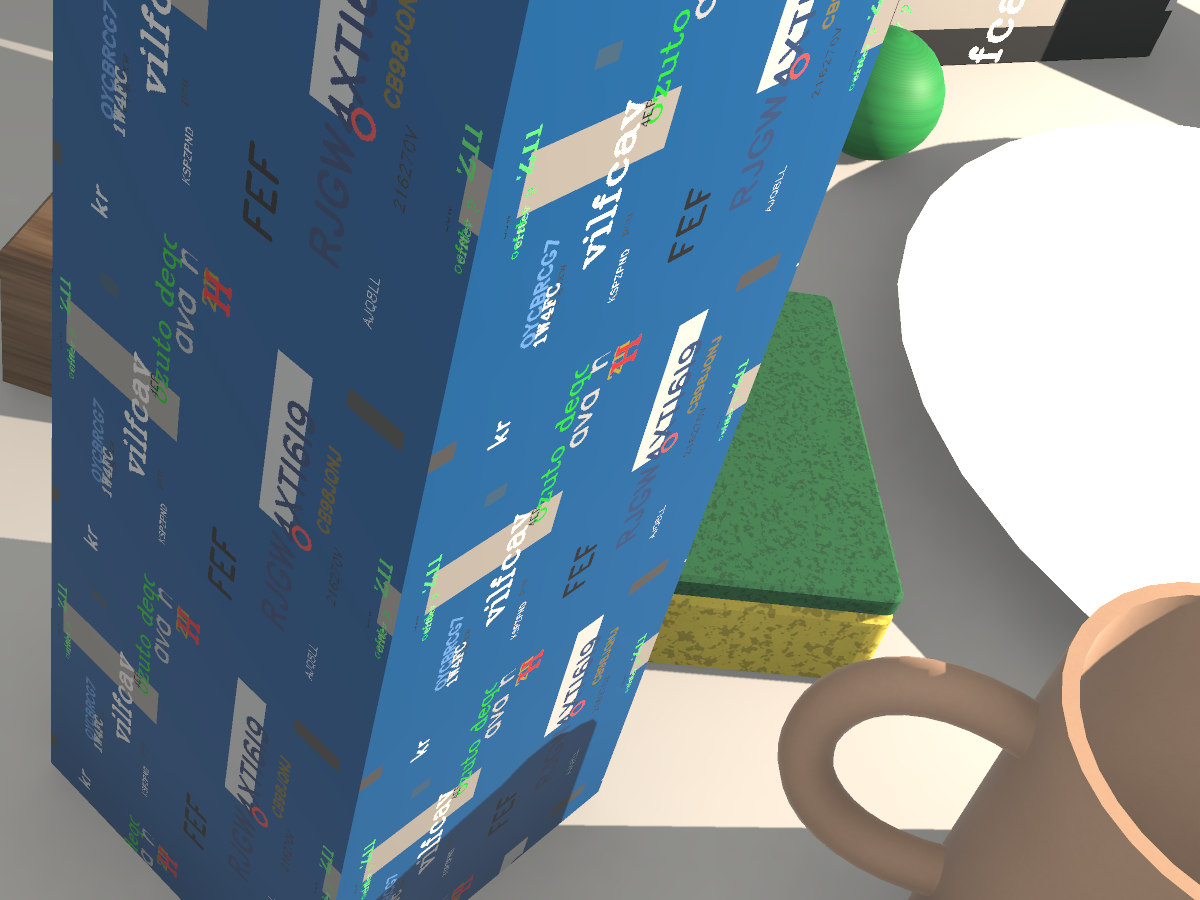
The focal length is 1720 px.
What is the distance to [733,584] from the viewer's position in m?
0.34

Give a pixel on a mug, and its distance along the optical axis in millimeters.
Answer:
(1042, 770), 275 millimeters

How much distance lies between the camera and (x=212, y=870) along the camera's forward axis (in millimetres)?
285

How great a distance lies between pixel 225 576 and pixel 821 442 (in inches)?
6.87

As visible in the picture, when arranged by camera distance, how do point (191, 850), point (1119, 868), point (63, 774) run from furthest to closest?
1. point (63, 774)
2. point (191, 850)
3. point (1119, 868)

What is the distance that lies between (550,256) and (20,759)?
178 millimetres

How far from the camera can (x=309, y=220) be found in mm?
191

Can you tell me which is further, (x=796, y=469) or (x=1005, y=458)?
(x=1005, y=458)

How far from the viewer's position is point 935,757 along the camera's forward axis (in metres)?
0.36

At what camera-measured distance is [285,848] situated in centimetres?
26.3

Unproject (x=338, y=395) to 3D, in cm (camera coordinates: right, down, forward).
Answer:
(-3.1, -0.6, 20.2)

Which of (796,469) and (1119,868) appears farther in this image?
(796,469)

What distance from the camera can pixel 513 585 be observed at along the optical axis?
23.7cm

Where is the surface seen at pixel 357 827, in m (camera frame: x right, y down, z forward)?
(-0.035, 0.054, 0.247)

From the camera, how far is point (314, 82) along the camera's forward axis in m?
0.18

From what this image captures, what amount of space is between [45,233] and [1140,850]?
0.24m

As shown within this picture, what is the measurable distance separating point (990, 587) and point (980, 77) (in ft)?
0.78

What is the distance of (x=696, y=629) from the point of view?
13.89 inches
